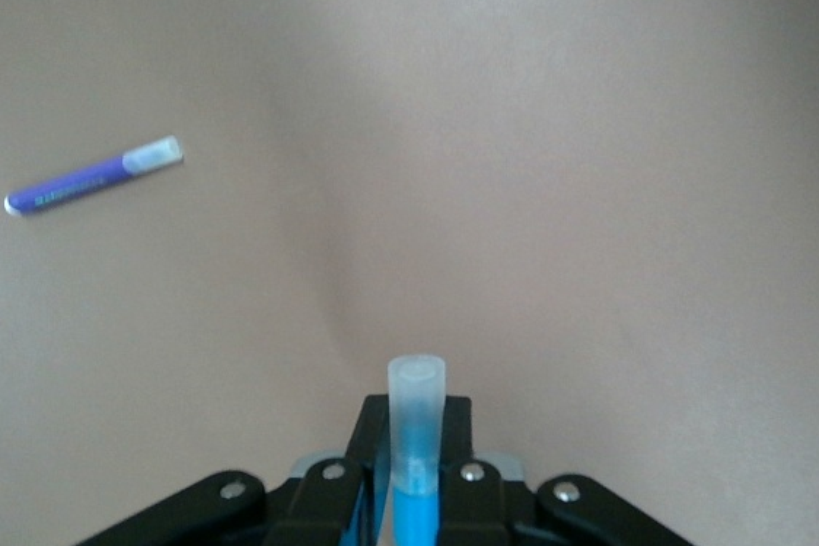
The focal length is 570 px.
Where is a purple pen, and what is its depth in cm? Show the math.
Pixel: (91, 179)
Opposite edges: (6, 208), (181, 146)
Span in pixels = √((181 - 6)² + (208 - 146)²) = 186 px
True span ≈ 13.3 cm
Distance = focal length · true span / span in pixels = 570 · 13.3 / 186 = 40.8 cm
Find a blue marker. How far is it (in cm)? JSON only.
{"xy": [413, 526], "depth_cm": 14.5}
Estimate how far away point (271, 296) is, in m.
0.381
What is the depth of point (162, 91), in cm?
38.5
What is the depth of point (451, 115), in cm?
36.3
